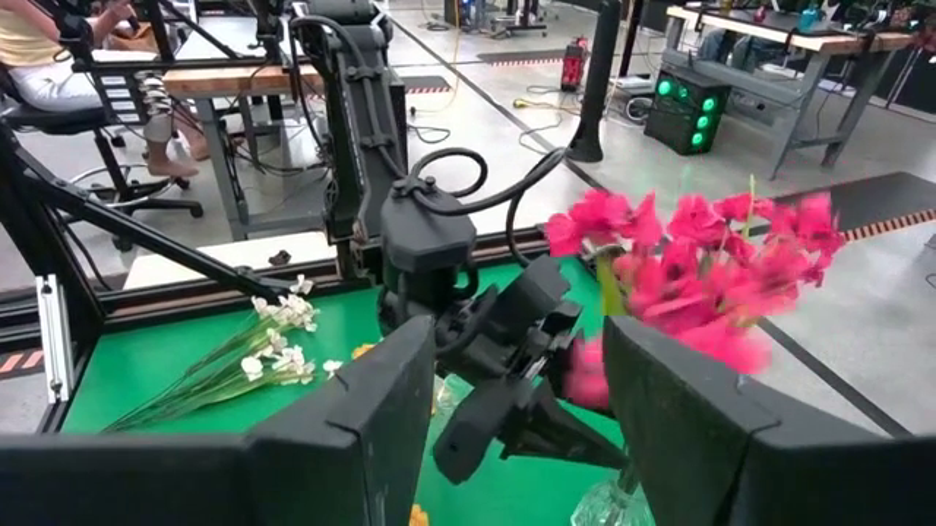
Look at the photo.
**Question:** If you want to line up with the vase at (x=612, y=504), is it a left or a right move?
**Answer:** Right.

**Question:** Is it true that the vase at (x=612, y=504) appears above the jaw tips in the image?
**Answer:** Nope.

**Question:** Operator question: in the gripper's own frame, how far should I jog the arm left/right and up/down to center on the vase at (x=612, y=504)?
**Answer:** Right by 4.5 in / down by 11.2 in.

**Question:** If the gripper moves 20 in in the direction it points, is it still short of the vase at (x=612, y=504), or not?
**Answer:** Nope.

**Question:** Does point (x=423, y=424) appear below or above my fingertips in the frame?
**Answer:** Below.

